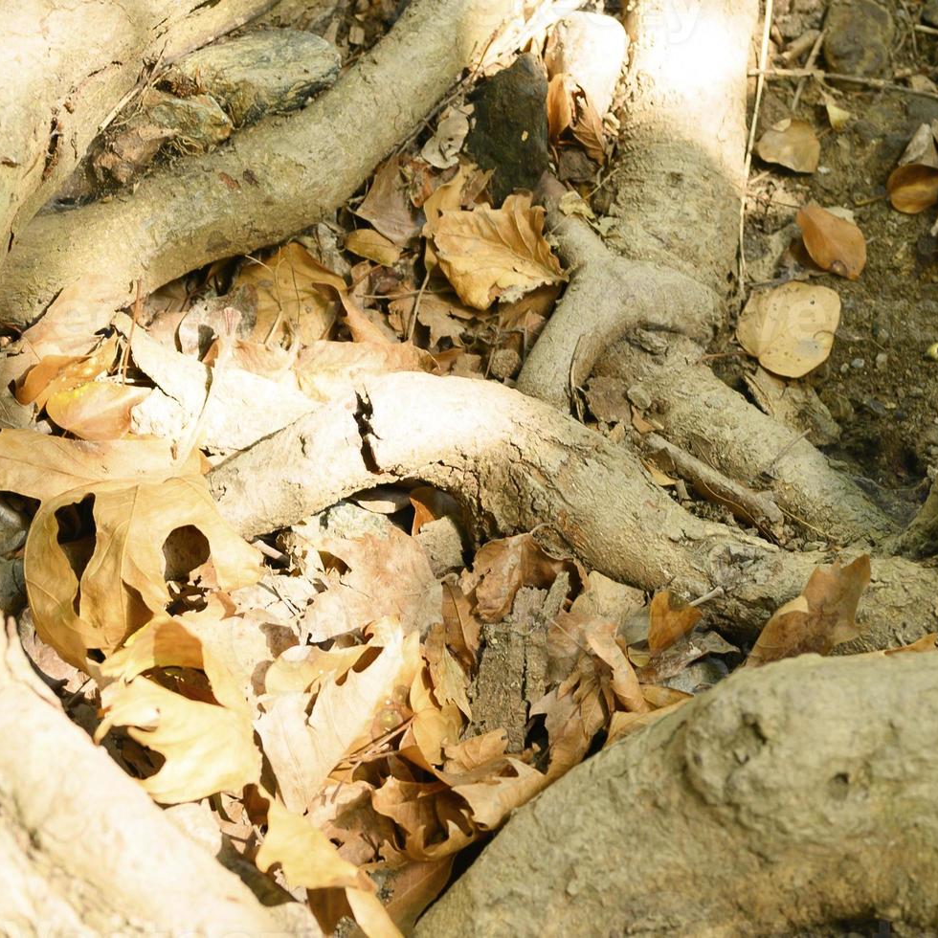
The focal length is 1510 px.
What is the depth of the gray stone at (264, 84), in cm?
325.4
